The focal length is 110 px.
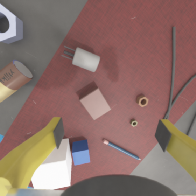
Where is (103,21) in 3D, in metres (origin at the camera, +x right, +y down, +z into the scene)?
(0.009, -0.121, 0.178)

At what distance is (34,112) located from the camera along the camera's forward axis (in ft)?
0.663

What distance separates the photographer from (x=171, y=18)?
0.194 m

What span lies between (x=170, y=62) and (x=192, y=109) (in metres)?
0.132

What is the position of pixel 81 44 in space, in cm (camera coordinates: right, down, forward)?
(-2.7, -8.7, 18.3)

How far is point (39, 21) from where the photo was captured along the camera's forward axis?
165 mm

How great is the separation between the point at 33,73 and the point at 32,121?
0.284ft

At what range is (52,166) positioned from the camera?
176mm

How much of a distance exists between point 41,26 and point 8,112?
153 mm

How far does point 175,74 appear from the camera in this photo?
0.228 meters

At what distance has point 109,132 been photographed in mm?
243

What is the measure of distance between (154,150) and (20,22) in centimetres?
36.7

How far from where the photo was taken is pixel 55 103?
8.01 inches

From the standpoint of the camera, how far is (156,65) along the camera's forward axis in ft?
0.706

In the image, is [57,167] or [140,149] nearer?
[57,167]

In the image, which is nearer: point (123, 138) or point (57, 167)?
point (57, 167)

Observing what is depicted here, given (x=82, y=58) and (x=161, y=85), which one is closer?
(x=82, y=58)
